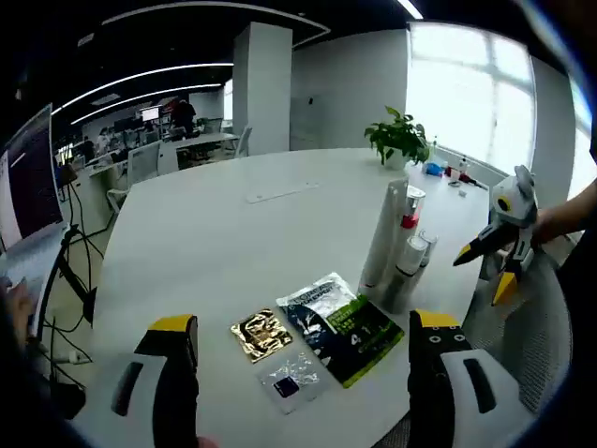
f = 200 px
(1) Which one is closer to the lens, the white round worktop seen at (x=214, y=234) or the gold foil sachet seen at (x=261, y=333), in this image? Answer in a sentence.
Solution: When the white round worktop seen at (x=214, y=234) and the gold foil sachet seen at (x=261, y=333) are compared by distance to the camera, the closer is the gold foil sachet.
(2) Does point (x=322, y=86) lie beyond 530cm of the camera?
Solution: no
(3) Tell me the distance between point (x=447, y=227) and the gold foil sachet seen at (x=261, y=333). Answer in a sentence.
Solution: The vector from point (x=447, y=227) to the gold foil sachet seen at (x=261, y=333) has a length of 58.6cm.
(4) Which would the camera see as farther away: point (x=217, y=226) or point (x=274, y=350)? Answer in a sentence.
Solution: Of point (x=217, y=226) and point (x=274, y=350), the one with the larger depth is point (x=217, y=226).
(5) Estimate the true distance between point (x=274, y=350) and the white round worktop seen at (x=214, y=234). Answer in a sentence.
Solution: Between point (x=274, y=350) and the white round worktop seen at (x=214, y=234), the distance is 29.5cm.
(6) Is point (x=458, y=160) further away from the camera than point (x=361, y=305)?
Solution: yes
(7) Between point (x=364, y=82) and point (x=447, y=227), what's closest to the camera? Answer in a sentence.
Solution: Comparing point (x=364, y=82) and point (x=447, y=227), the smaller distance from the camera belongs to point (x=447, y=227).
